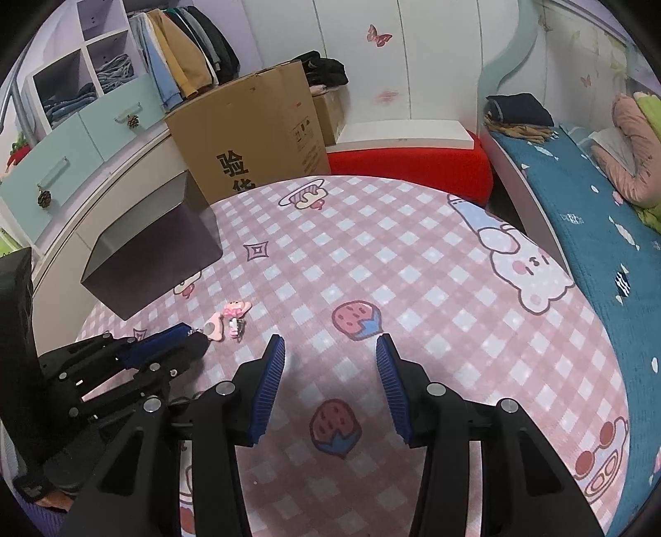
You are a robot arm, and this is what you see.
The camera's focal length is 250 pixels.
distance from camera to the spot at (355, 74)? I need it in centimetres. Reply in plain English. The z-distance from the camera to the spot at (355, 74) is 101 cm.
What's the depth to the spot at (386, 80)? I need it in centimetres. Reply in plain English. The camera is separated from the spot at (386, 80) by 100 cm.
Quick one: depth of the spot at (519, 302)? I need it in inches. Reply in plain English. The camera sees the spot at (519, 302) at a depth of 5 in.
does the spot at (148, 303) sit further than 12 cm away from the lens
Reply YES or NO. YES
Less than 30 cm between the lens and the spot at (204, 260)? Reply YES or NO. YES
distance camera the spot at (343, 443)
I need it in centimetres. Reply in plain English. The spot at (343, 443) sits 11 cm from the camera.
